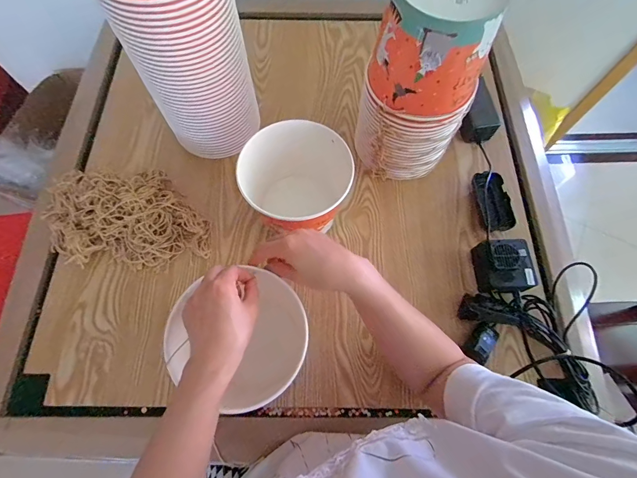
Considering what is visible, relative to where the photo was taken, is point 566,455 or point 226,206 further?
point 226,206

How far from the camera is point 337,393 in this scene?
492mm

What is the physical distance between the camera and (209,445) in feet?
1.067

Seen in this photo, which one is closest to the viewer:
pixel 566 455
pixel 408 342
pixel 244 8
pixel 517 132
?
pixel 566 455

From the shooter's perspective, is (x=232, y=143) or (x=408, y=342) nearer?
(x=408, y=342)

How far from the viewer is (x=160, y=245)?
0.534m

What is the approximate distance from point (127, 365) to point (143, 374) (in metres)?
0.029

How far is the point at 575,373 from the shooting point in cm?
49.1

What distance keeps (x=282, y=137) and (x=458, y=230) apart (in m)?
0.334

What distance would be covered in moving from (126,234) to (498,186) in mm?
624

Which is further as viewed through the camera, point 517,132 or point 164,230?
point 517,132

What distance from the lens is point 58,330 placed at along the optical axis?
510 millimetres

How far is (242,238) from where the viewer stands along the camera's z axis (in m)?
0.564

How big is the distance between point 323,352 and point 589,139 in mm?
1776

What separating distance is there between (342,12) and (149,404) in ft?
2.625

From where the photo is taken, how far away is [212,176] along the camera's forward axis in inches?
24.01

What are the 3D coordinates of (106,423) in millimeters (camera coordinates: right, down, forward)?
(-299, 260, 474)

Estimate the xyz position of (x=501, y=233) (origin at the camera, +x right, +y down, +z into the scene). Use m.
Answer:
(0.306, -0.008, 0.562)

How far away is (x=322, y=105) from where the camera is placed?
2.210ft

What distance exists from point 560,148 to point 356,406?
1717mm

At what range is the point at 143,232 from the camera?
0.523 m

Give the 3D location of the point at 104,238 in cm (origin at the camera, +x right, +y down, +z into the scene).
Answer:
(-33.8, -0.1, 53.0)

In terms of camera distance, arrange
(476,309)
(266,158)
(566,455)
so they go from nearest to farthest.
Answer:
(566,455)
(266,158)
(476,309)
